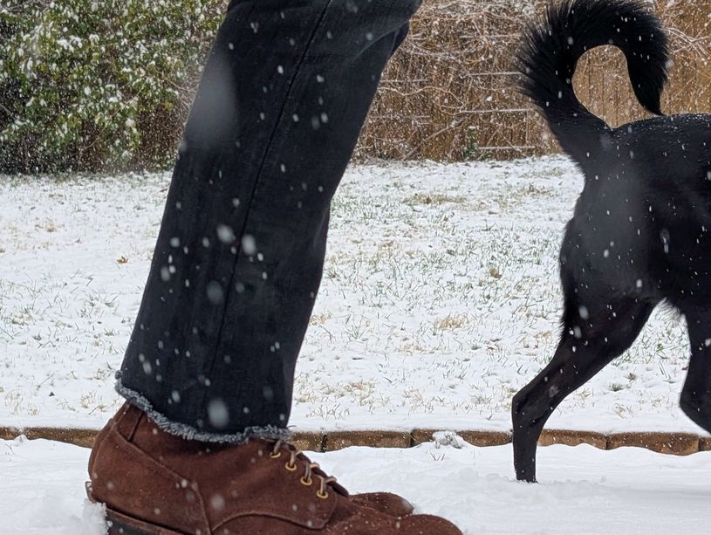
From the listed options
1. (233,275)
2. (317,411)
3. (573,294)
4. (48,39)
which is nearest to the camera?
(233,275)

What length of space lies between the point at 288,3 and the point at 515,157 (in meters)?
10.8

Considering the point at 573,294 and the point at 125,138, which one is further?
the point at 125,138

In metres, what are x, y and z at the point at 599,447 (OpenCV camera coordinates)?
(0.81, 0.60, 3.18)

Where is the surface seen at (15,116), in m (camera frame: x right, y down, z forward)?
(-3.90, -1.73, 10.80)

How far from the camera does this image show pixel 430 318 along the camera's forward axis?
5.00 meters

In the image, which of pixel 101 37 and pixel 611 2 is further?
pixel 101 37

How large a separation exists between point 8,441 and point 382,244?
4006mm

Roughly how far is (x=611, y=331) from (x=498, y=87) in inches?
371

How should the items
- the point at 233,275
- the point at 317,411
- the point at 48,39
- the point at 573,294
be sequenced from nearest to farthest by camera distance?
the point at 233,275
the point at 573,294
the point at 317,411
the point at 48,39

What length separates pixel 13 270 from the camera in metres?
6.19

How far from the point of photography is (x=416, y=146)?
11.7 meters

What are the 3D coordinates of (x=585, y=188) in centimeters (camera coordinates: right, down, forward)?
(61, -21, 256)

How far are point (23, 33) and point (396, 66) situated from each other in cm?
427

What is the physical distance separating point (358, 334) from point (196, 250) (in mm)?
3460

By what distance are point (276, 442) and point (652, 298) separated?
4.79ft

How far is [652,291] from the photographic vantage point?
2401 mm

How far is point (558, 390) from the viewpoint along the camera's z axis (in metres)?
2.46

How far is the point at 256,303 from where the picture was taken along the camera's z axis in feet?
3.95

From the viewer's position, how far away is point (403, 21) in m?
1.31

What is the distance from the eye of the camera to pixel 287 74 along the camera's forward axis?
122 cm

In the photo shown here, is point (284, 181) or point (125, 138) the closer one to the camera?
point (284, 181)

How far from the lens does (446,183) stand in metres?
9.74
